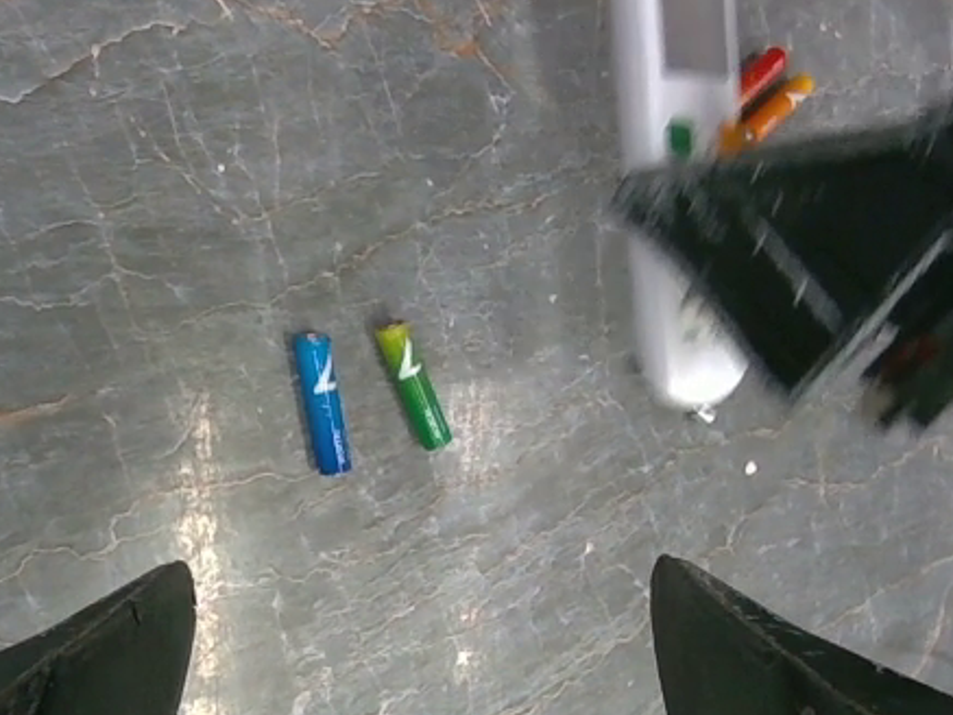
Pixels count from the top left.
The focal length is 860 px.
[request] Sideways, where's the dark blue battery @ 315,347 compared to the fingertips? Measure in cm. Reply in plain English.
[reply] 3.1 centimetres left to line up with the dark blue battery @ 315,347.
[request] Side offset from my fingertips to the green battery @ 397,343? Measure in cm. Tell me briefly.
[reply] 0.8 centimetres left.
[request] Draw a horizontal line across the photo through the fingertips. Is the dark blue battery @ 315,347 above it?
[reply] Yes.
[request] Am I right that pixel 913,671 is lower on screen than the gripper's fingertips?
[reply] Yes.
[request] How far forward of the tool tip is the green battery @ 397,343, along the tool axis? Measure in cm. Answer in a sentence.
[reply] That'd be 12.1 centimetres.
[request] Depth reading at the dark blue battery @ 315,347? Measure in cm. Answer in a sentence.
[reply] It's about 25.0 centimetres away.
